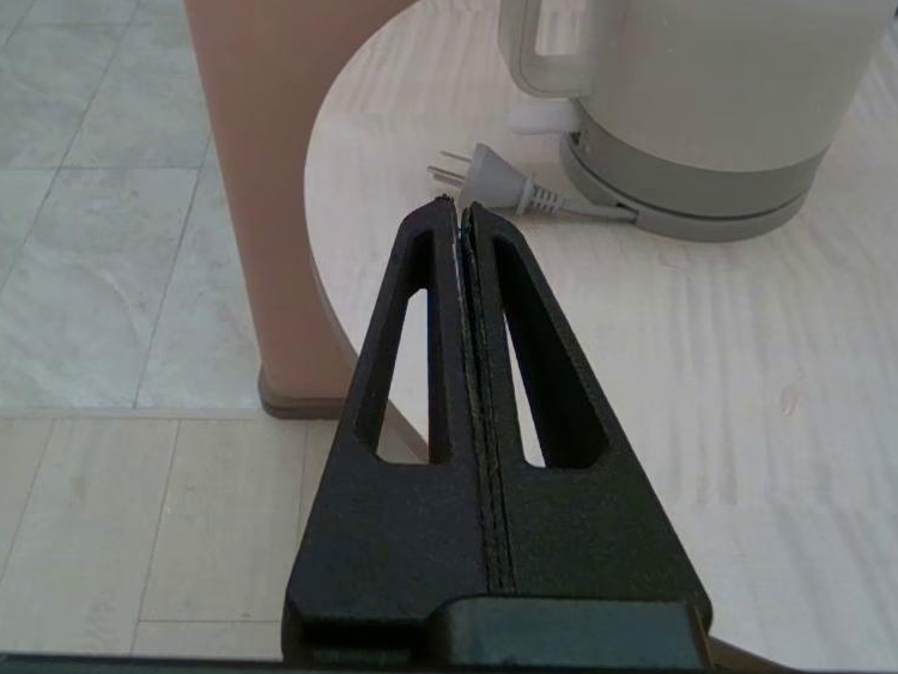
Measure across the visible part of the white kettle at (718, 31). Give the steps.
True size: about 17.4 cm
Edges: (499, 31), (883, 31)
Size in pixels = 883 - 499 = 384 px
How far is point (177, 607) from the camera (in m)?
1.028
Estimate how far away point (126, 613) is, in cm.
102.4
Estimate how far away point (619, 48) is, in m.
0.377
